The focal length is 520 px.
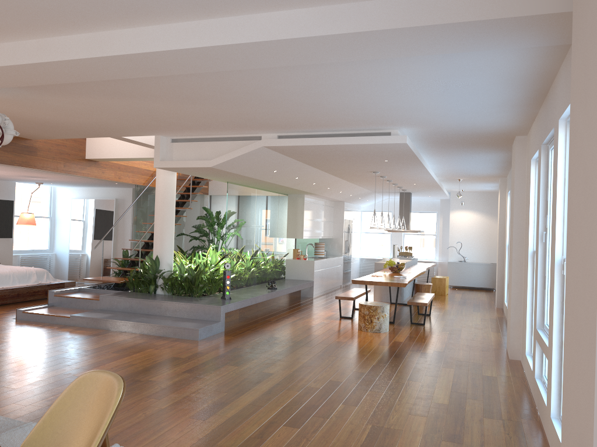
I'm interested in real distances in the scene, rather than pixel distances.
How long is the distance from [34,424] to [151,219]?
7431 millimetres

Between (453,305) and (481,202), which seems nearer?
(453,305)

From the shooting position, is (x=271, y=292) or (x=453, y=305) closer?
(x=271, y=292)

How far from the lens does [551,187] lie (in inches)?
181

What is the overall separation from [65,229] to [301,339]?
28.1 feet

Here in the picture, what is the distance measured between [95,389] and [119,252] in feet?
34.3

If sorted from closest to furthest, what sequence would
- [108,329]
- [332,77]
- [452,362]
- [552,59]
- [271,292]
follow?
[552,59], [332,77], [452,362], [108,329], [271,292]

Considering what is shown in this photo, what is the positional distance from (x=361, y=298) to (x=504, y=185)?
3846mm

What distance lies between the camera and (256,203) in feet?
32.7

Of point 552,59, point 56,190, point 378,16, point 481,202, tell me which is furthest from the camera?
point 481,202

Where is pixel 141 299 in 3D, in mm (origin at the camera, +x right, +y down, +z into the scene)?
(-2329, 1132, 7693)

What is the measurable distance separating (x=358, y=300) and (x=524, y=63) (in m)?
8.06

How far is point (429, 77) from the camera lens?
13.2 feet

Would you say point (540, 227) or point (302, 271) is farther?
point (302, 271)

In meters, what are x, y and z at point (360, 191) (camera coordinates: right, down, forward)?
(1.51, -0.78, 12.71)

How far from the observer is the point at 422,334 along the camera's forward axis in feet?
24.8

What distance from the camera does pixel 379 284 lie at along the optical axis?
8164 mm

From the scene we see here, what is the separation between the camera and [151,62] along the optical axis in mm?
3639

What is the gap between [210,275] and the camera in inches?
339

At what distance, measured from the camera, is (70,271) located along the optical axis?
41.9 feet

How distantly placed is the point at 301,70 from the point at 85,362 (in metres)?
3.81

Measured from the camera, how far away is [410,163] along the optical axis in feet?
25.2

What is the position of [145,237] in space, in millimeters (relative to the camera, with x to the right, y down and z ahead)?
(-3168, 296, 10701)
